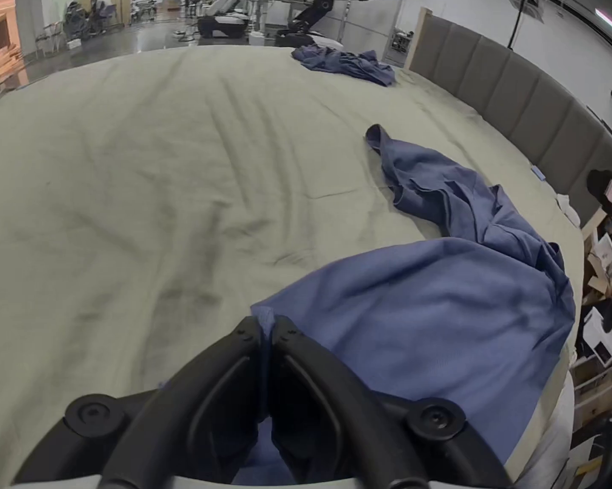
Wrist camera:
### Give the depth of point x=154, y=254 relative to the camera. In millimetres, please.
147 mm

### Measure the straight-line distance from point x=327, y=281 to point x=447, y=249. In millimetres, please.
112 mm

### Work out how far point x=454, y=307 is from point x=76, y=333. In millimetres, please.
259 mm

### point x=76, y=333 or point x=454, y=307 nearer to camera
Point x=76, y=333

### Compared with point x=384, y=113, is point x=453, y=246 closer to the camera? (yes/no)
Yes

### From this vantage point, how far off is point x=327, y=281, in millimetres?
153 mm

### Give the depth of point x=447, y=249 relative to the camera. In millimetres, please.
185 mm

